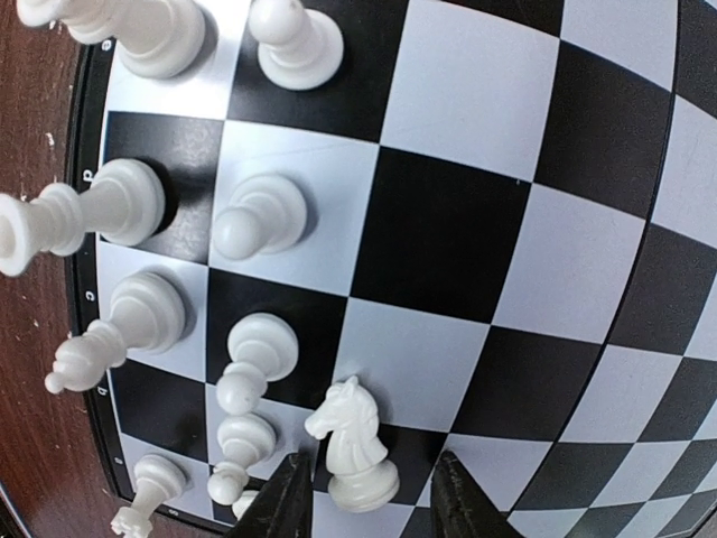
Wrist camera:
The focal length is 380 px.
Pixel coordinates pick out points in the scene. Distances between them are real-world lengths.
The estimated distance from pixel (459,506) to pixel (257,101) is 92 mm.
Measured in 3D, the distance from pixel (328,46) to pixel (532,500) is 134 mm.
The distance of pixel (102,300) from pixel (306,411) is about 61 mm.
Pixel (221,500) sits 70 mm from the camera.
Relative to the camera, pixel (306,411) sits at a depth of 89 mm.
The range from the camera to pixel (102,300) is 83 mm.
